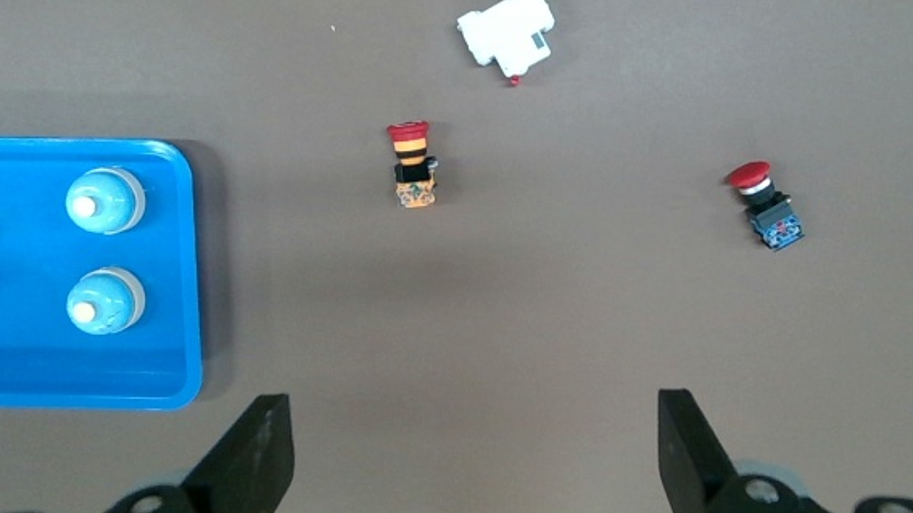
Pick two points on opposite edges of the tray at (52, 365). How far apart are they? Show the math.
Physical size ≈ 26.3 cm
Edge pixels: (99, 139), (99, 407)
Apparent size = 407 − 139 = 268 px
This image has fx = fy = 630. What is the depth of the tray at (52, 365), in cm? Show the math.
Distance from the camera = focal length × physical size / apparent size = 630 × 26.3 / 268 = 61.8 cm
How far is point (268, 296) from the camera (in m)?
0.61
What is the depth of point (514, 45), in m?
0.55
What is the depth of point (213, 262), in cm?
61.1
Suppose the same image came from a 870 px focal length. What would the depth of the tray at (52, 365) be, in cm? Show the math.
Distance from the camera = focal length × physical size / apparent size = 870 × 26.3 / 268 = 85.4 cm
